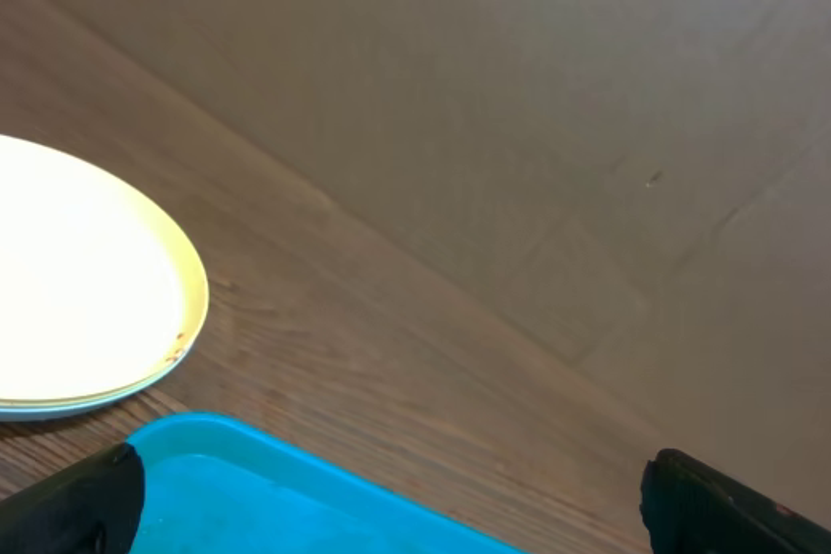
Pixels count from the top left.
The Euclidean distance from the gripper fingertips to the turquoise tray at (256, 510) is 19 cm.
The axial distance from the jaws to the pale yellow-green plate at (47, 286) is 18 cm.
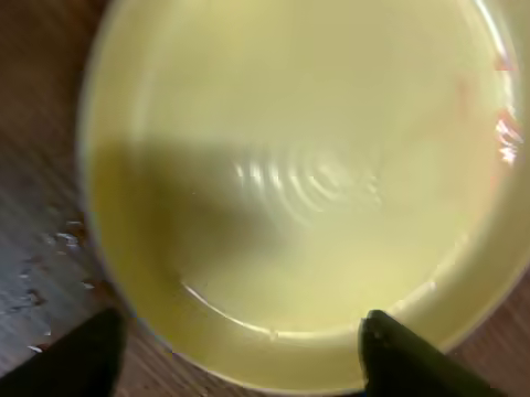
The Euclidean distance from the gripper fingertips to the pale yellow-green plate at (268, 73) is 8 cm.
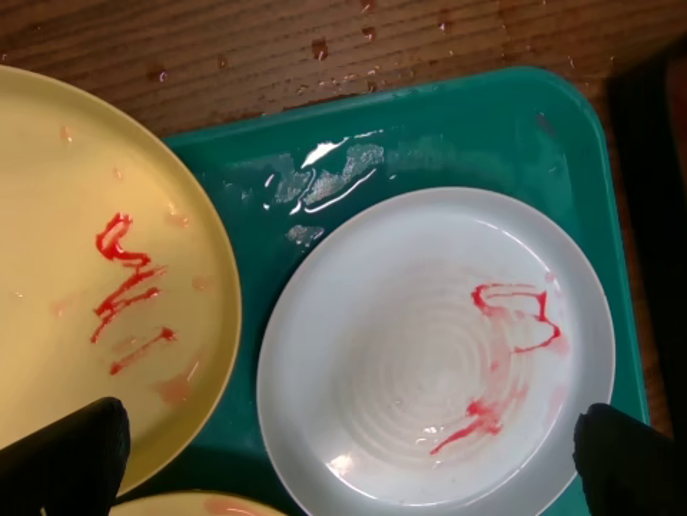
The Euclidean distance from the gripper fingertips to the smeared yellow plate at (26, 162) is 18 cm.
